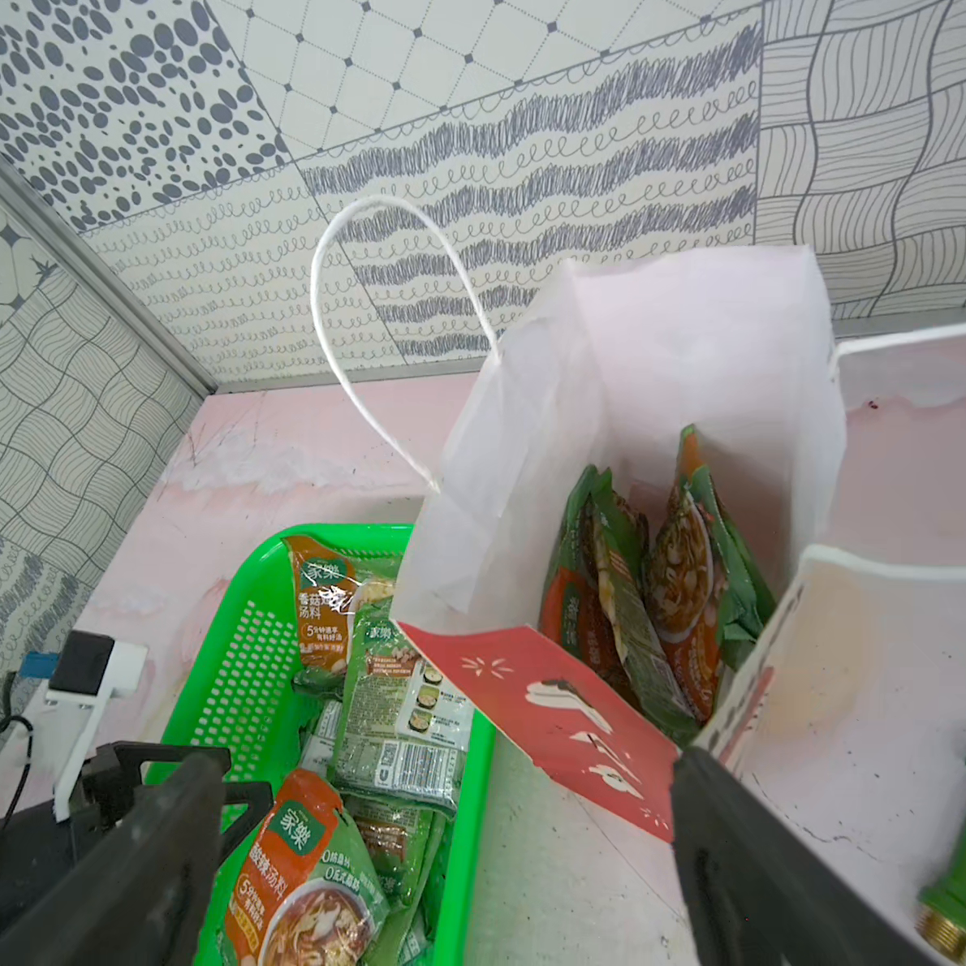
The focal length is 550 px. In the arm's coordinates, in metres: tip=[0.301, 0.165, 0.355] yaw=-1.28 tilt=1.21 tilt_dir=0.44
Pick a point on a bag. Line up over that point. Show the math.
Bag: at (636, 371)
Where the gripper would land: (643, 923)
Error right in the picture ≈ 0.068 m
Error up in the picture ≈ 0.235 m
Picture right, in the arm's axes = (cos(yaw), sin(yaw)) = (cos(-1.28), sin(-1.28)) = (0.287, -0.958)
Picture up, in the arm's axes = (-sin(yaw), cos(yaw)) = (0.958, 0.287)
Move = error right * picture right + error up * picture up = 0.068 * (0.287, -0.958) + 0.235 * (0.958, 0.287) = (0.245, 0.002) m
New position = tip + move = (0.301, 0.165) + (0.245, 0.002) = (0.546, 0.167) m
Distance to move = sqrt(0.245^2 + 0.002^2) = 0.245 m
Lined up before the move (within 0.02 m)? 0.245 >= 0.02, so no
